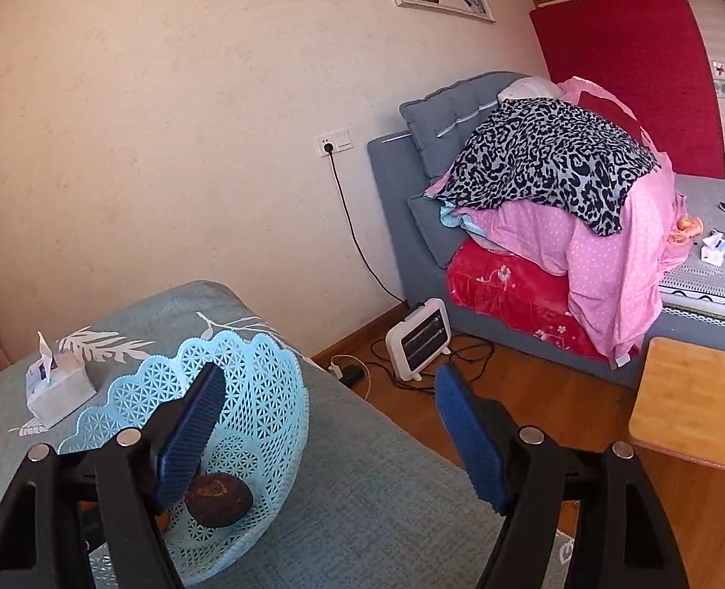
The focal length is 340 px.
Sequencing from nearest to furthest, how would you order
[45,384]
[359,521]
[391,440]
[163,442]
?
[163,442] → [359,521] → [391,440] → [45,384]

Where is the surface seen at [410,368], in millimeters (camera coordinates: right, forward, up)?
(190, 1319, -287)

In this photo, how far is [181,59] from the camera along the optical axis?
91.8cm

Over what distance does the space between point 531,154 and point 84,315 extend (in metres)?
1.660

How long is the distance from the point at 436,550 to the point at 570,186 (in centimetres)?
101.9

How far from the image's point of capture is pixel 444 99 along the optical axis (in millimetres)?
1364

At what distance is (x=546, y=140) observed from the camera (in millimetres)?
998

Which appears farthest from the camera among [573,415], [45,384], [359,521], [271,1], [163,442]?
[271,1]

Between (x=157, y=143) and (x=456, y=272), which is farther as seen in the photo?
(x=456, y=272)

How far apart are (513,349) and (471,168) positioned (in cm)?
75.0

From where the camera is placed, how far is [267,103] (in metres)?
1.159

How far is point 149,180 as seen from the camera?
3.192 feet

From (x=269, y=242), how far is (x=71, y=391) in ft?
3.440

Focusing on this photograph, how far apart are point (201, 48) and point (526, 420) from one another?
1.765 metres

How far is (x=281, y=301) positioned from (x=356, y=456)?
47.74 inches

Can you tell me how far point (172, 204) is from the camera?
3.416ft

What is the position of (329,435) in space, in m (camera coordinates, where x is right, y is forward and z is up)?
(-0.021, 0.221, -0.096)

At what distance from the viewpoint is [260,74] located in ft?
3.644

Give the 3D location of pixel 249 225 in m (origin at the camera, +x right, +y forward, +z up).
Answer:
(-0.423, 1.225, 0.257)

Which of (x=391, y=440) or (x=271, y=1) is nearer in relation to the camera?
(x=391, y=440)

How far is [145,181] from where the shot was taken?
96.5cm

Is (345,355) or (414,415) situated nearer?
(414,415)

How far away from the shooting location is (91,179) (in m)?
0.842
